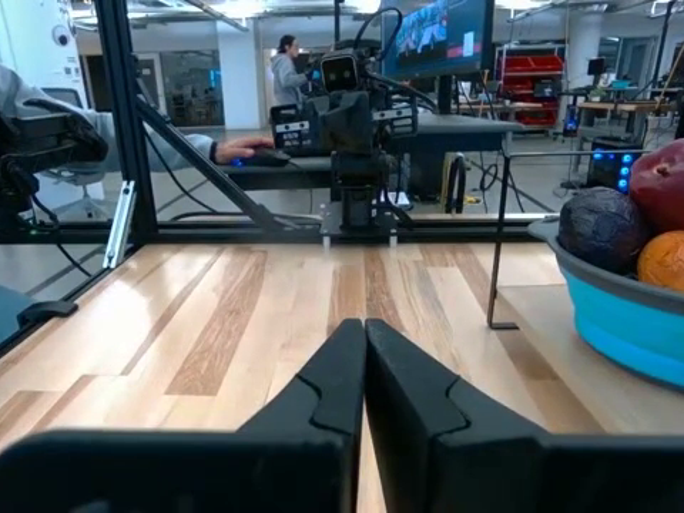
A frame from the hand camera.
* **the point at [292, 421] camera range (m):** 0.06
* **distance between the point at [110, 99] and the point at [664, 69] (m):** 4.98
* **Distance (the point at [623, 52], the point at [480, 453]) (m):** 5.35
* **the point at [664, 69] vs the point at [480, 453] depth delta (m):** 4.18
* **closest to lens, the point at [234, 234] or the point at [623, 52]:** point at [234, 234]
* **measured depth of the point at [110, 99] (m):** 0.69
* **sensor-to-point at [150, 109] distance (m):** 0.71
